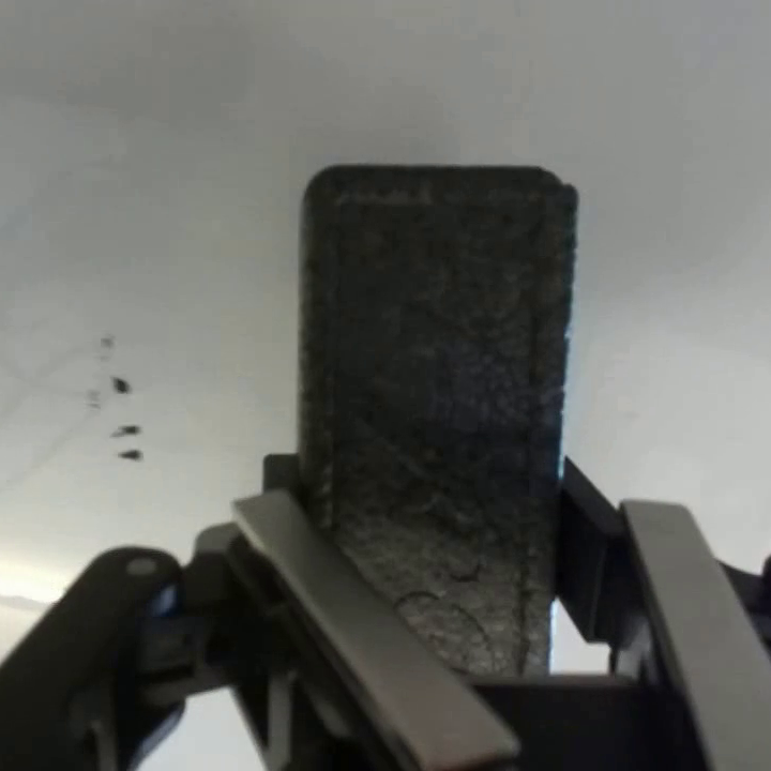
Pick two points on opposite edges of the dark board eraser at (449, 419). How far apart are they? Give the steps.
Actual size ≈ 4.8 cm
Opposite edges: (298, 414), (562, 423)
Apparent size = √((562 - 298)² + (423 - 414)²) = 264 px
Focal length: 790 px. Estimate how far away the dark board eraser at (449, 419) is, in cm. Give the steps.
Distance = focal length · actual size / apparent size = 790 · 4.8 / 264 = 14.4 cm
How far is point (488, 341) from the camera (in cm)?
14.0
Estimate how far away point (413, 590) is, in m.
0.148
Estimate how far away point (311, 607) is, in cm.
9.7
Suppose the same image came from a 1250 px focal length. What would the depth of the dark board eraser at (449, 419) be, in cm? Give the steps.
Distance = focal length · actual size / apparent size = 1250 · 4.8 / 264 = 22.7 cm
